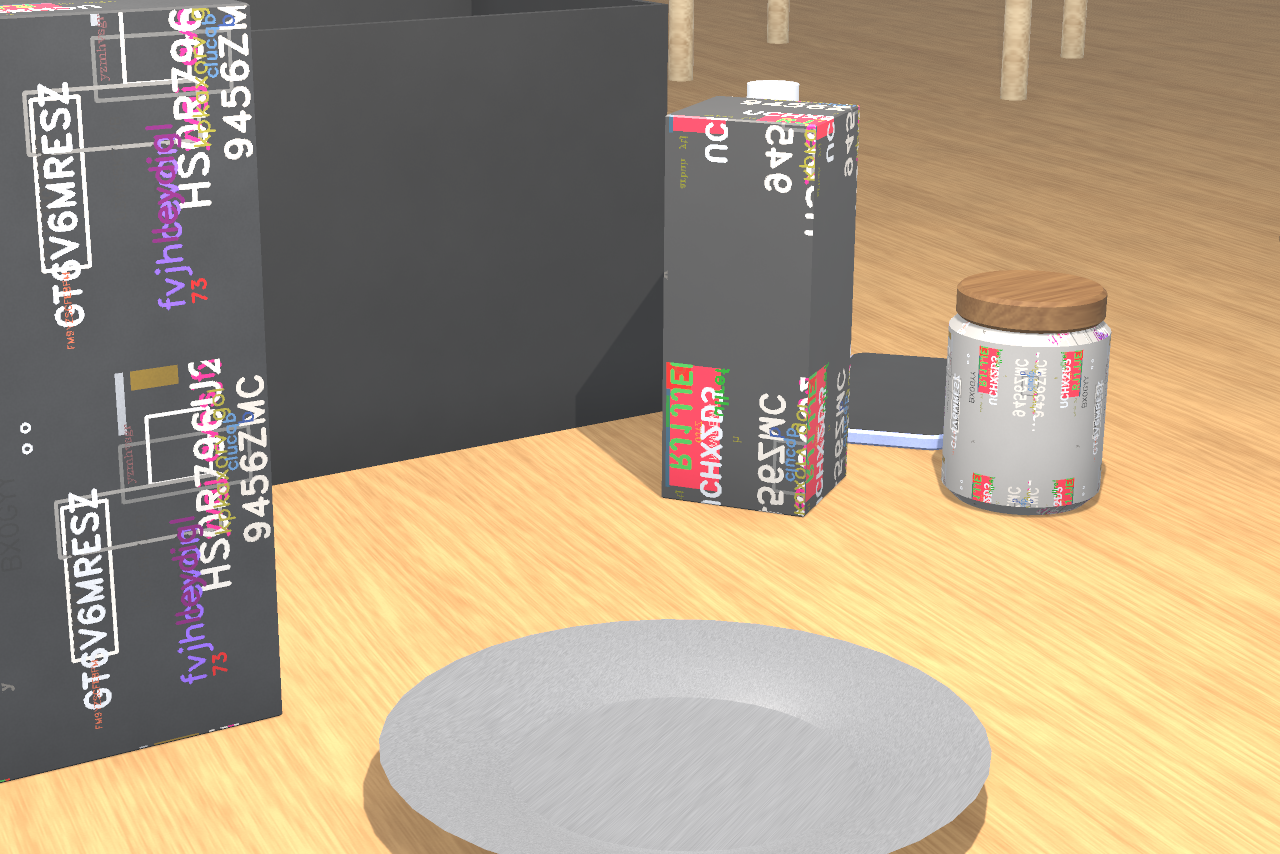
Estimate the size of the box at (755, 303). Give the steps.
Actual span ≈ 19.3 cm
Opposite edges: (748, 509), (763, 99)
Span in the image = sqrt((763 - 748)^2 + (509 - 99)^2) = 410 px
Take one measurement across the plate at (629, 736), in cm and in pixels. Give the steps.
Actual span ≈ 20.9 cm
Opposite edges: (380, 736), (987, 736)
Span in the image = 987 - 380 = 607 px
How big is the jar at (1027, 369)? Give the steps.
Actual span ≈ 11.9 cm
Opposite edges: (1020, 514), (1032, 270)
Span in the image = sqrt((1032 - 1020)^2 + (514 - 270)^2) = 244 px
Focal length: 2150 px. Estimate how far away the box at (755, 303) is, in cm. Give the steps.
Distance = focal length * actual span / span in the image = 2150 * 19.3 / 410 = 101.2 cm
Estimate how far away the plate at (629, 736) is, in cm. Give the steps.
Distance = focal length * actual span / span in the image = 2150 * 20.9 / 607 = 74.0 cm
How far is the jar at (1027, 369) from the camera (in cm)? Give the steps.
Distance = focal length * actual span / span in the image = 2150 * 11.9 / 244 = 104.9 cm
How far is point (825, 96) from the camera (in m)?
2.324
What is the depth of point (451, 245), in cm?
107.5
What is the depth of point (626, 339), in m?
1.151
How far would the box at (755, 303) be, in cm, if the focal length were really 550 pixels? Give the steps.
Distance = focal length * actual span / span in the image = 550 * 19.3 / 410 = 25.9 cm
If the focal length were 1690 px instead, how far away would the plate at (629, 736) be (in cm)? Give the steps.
Distance = focal length * actual span / span in the image = 1690 * 20.9 / 607 = 58.2 cm
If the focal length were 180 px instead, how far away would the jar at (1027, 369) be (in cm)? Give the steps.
Distance = focal length * actual span / span in the image = 180 * 11.9 / 244 = 8.8 cm
